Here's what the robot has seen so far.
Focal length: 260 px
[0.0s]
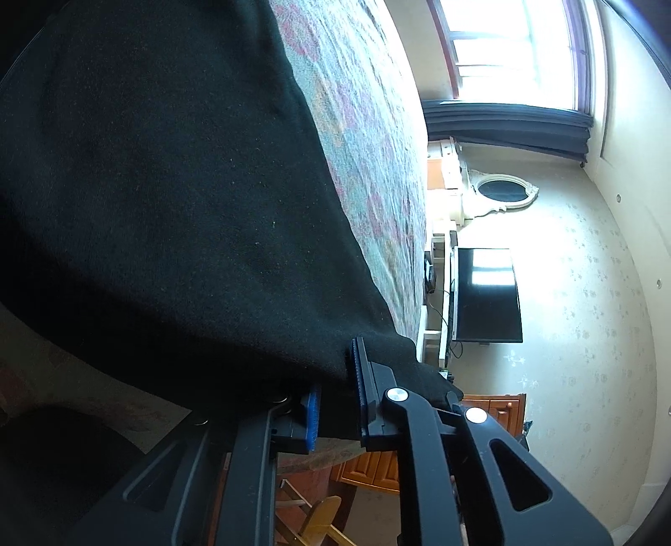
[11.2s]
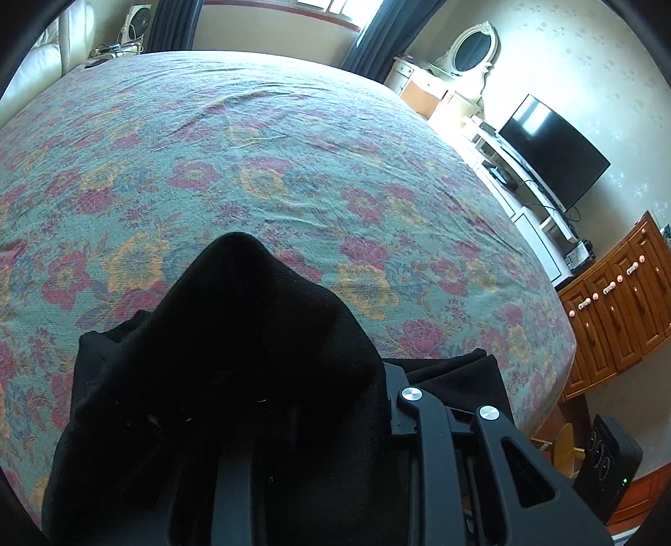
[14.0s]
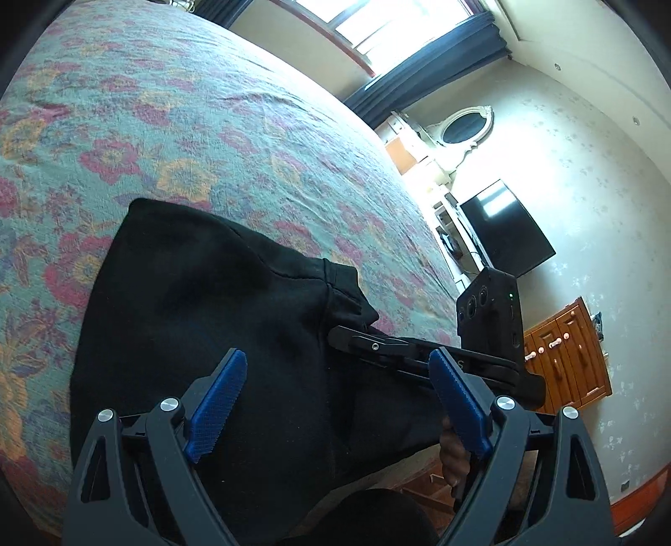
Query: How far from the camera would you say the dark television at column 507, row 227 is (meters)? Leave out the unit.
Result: 1.66
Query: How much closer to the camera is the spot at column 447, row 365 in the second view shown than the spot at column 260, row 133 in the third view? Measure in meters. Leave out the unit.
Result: 0.19
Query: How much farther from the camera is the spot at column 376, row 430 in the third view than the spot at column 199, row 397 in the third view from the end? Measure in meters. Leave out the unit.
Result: 0.14
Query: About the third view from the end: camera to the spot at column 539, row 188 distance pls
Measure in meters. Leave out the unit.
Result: 2.23
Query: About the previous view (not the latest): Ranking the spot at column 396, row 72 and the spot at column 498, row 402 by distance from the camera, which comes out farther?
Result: spot at column 396, row 72
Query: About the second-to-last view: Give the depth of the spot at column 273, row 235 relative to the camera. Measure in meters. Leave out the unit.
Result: 0.29
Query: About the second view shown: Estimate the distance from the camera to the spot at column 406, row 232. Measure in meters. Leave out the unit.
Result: 0.40
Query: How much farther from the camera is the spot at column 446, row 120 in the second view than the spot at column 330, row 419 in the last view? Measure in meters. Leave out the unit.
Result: 1.60
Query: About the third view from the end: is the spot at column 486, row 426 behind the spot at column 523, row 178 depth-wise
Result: nope
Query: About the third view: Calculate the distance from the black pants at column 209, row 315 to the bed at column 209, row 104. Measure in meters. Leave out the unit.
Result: 0.39
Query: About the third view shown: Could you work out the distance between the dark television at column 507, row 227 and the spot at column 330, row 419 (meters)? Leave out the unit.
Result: 2.06
